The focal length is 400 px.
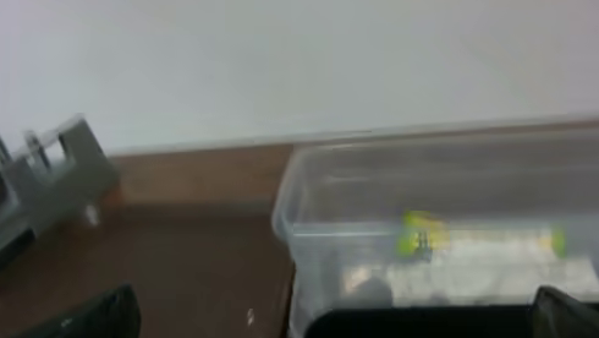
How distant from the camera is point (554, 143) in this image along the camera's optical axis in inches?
12.70

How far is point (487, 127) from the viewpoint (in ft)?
1.927

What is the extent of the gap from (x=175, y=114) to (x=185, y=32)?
0.426ft

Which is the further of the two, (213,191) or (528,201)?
(213,191)

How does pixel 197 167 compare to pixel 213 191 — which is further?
pixel 197 167

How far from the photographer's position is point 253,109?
24.66 inches

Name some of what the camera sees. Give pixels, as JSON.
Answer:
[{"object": "tub", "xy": [307, 201]}]

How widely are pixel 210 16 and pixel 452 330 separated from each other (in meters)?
0.501

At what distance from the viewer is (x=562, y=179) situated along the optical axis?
1.096 ft

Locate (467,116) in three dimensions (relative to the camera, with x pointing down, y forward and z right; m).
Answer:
(-0.080, 0.591, 0.258)

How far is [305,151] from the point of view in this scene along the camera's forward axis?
35.0cm

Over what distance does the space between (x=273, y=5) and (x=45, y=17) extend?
33.2 centimetres

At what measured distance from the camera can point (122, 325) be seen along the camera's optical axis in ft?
0.299

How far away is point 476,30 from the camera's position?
0.532m

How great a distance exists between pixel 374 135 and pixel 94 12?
0.444 meters

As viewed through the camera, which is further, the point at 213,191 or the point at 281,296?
the point at 213,191

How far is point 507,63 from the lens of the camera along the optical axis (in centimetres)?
54.7

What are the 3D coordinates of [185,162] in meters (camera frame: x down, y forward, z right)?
(-0.010, 0.625, -0.174)
